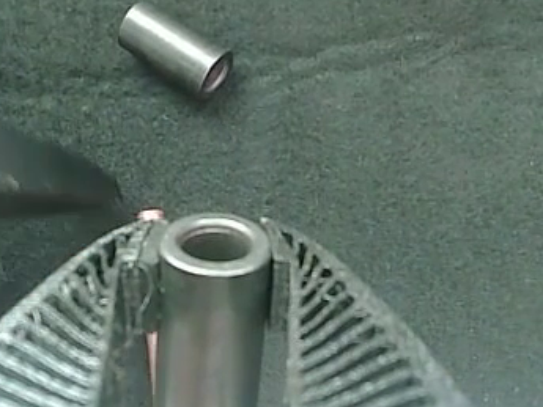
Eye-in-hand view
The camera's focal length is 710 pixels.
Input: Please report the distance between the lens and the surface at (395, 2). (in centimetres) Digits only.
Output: 22.4
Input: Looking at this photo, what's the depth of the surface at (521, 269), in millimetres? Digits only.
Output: 219
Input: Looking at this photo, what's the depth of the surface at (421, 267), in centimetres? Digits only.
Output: 22.5
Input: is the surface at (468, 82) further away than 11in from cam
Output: no
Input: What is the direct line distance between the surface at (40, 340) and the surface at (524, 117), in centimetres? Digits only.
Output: 16.8
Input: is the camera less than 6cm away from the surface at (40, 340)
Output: no
